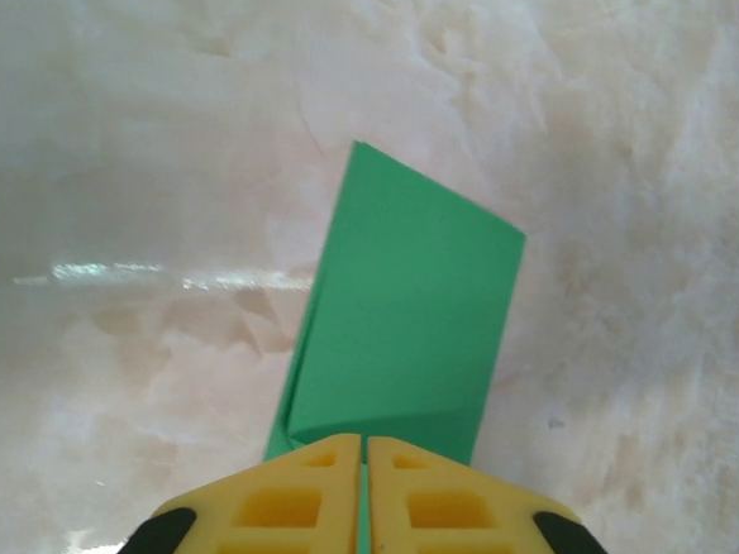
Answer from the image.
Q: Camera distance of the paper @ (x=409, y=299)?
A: around 18.3 centimetres
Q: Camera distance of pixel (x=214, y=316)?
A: around 13.8 centimetres
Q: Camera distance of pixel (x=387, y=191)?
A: around 17.3 centimetres
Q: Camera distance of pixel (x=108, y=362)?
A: around 12.2 centimetres
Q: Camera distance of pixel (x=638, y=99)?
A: around 28.2 centimetres
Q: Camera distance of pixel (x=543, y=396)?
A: around 24.3 centimetres
